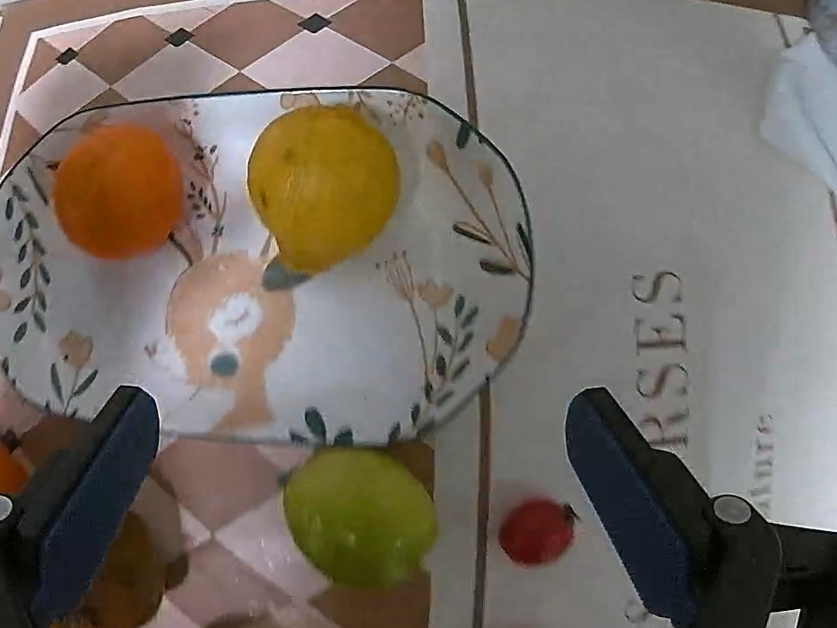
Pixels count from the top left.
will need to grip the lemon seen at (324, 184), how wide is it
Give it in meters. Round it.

0.06m

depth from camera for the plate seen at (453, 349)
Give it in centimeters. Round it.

23cm

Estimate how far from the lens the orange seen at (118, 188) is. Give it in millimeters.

220mm

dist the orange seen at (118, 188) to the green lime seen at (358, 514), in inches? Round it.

6in

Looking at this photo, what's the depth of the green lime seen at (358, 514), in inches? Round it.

7in

